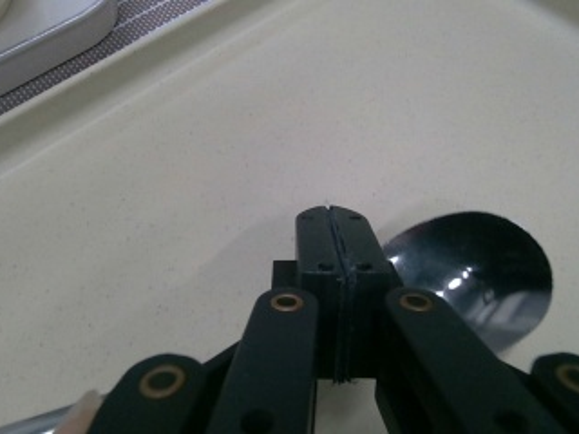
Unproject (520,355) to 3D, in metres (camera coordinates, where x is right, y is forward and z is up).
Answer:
(0.060, 0.102, -0.036)

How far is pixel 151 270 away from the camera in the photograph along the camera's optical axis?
114mm

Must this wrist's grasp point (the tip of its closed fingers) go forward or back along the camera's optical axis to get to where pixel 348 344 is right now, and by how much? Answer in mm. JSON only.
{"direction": "back", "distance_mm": 35}

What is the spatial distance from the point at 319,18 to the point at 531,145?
95 millimetres

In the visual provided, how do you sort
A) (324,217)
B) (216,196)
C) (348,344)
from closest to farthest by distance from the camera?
(348,344) < (324,217) < (216,196)

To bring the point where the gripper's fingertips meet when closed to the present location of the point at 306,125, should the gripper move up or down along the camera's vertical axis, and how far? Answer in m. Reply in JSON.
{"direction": "up", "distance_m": 0.039}

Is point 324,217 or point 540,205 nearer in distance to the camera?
point 324,217

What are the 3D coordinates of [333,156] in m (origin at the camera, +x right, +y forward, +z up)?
(0.015, 0.132, 0.020)

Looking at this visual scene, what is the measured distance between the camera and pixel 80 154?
0.427ft

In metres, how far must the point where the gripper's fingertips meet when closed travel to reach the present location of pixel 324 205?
0.01

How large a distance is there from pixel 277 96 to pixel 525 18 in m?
0.11

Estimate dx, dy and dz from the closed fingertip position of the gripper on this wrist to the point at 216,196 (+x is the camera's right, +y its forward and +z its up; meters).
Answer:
(-0.032, 0.011, 0.014)

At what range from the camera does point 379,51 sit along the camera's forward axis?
154mm

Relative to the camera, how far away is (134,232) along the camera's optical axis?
0.12m

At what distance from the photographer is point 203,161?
5.12 inches

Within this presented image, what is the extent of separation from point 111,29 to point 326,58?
3.49 inches

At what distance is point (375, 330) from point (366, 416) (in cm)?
2.6

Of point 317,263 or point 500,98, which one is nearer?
point 317,263

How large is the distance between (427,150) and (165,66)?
100 mm

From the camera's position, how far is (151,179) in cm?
12.7

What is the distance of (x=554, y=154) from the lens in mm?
134

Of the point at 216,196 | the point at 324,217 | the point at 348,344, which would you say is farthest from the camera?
the point at 216,196

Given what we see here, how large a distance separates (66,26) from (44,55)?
1.3 centimetres

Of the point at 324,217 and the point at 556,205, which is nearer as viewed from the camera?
the point at 324,217

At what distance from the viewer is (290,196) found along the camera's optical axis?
125 millimetres

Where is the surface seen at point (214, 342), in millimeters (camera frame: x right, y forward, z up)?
(-20, 105, -34)

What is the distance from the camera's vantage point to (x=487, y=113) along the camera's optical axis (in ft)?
0.46
